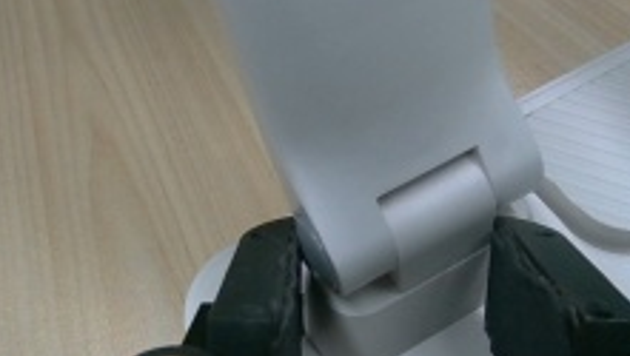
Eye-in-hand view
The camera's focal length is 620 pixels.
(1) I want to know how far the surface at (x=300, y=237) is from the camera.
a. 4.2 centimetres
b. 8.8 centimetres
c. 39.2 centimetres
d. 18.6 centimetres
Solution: b
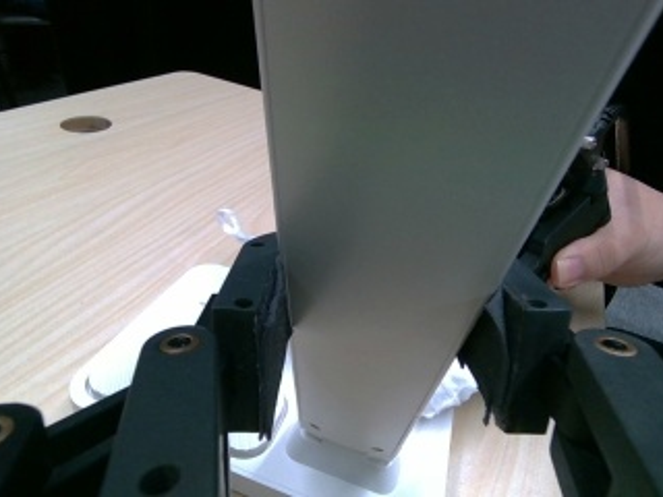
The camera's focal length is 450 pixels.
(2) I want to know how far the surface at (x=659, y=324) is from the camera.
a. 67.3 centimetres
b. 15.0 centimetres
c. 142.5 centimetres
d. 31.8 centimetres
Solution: c
